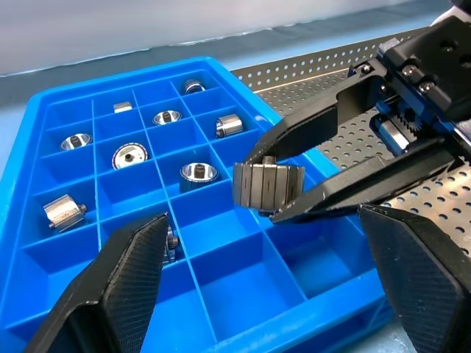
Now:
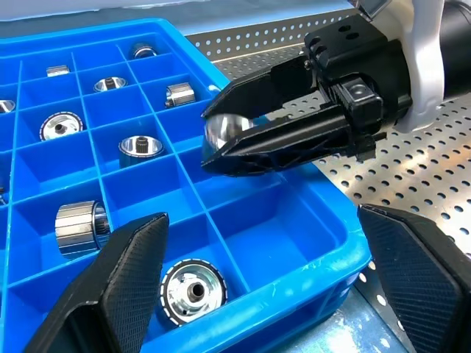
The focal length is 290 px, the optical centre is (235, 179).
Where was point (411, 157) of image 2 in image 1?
[454, 179]
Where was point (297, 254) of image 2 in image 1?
[345, 268]
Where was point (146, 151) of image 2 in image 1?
[202, 176]
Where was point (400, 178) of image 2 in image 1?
[443, 200]
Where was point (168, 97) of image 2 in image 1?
[218, 127]
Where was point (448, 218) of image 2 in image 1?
out of view
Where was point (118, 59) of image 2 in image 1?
[172, 95]
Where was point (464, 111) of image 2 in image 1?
out of view
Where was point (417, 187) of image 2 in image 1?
[461, 209]
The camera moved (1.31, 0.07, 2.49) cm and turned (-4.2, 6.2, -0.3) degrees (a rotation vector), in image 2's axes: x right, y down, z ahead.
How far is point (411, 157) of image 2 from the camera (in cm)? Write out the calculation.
In image 1: (454, 179)
Lens distortion: small
Corrected for the turn = (454, 179) rotated by (4.2, -6.2, 0.3) degrees = (409, 159)
Parallax in x = 409 - 411 = -2 px, too small to triangulate
Depth: about 26.9 cm
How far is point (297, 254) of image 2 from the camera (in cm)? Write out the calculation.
In image 1: (345, 268)
Lens distortion: small
Corrected for the turn = (345, 268) rotated by (4.2, -6.2, 0.3) degrees = (308, 243)
Parallax in x = 308 - 297 = 11 px
Pixels from centre = 308 - 235 = 73 px
Depth = (focal length * move right - pixels from centre * move ahead) / parallax = (290 * 1.31 - 73 * 2.49) / 11 = (379.9 - 181.77) / 11 = 198.13 / 11 = 18.0 cm
